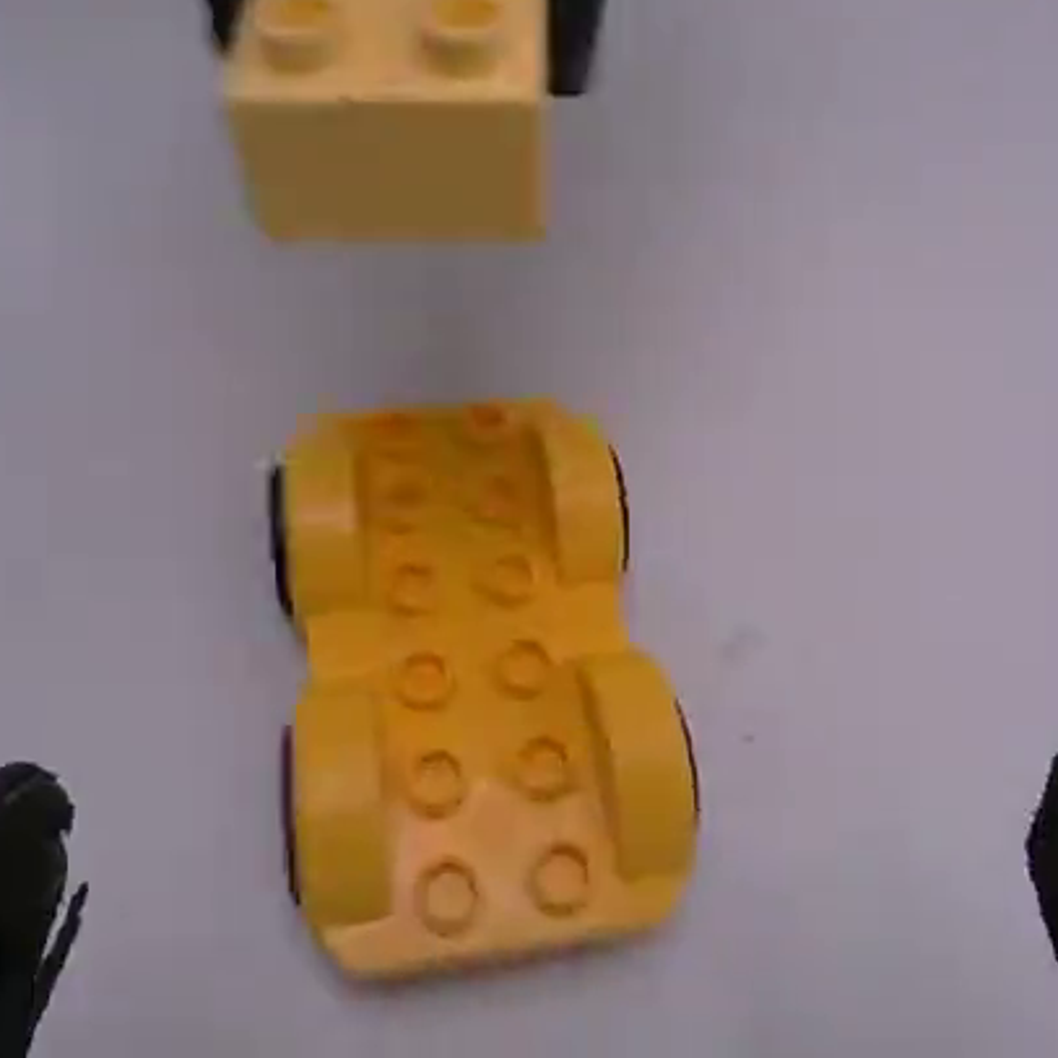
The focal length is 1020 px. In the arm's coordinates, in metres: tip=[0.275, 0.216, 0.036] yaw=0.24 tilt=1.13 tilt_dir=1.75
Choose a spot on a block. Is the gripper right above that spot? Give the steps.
Block: at (393, 162)
Spot straight below the gripper: (508, 964)
Offset right in the picture: about -0.019 m
Offset up in the picture: about 0.055 m
Picture right, in the arm's axes = (cos(yaw), sin(yaw)) = (cos(0.24), sin(0.24)) = (0.971, 0.238)
Picture up, in the arm's axes = (-sin(yaw), cos(yaw)) = (-0.238, 0.971)
Move = offset right * picture right + offset up * picture up = -0.019 * (0.971, 0.238) + 0.055 * (-0.238, 0.971) = (-0.032, 0.049) m
New position = tip + move = (0.275, 0.216) + (-0.032, 0.049) = (0.243, 0.265) m
Length of the move = sqrt((-0.032)^2 + 0.049^2) = 0.059 m
Lined up (within 0.02 m)? 0.059 >= 0.02, so no
